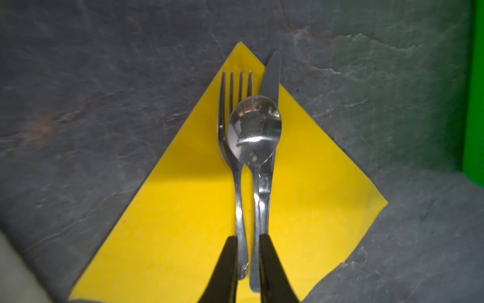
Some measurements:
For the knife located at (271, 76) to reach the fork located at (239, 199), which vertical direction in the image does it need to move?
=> down
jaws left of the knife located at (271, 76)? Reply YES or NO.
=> YES
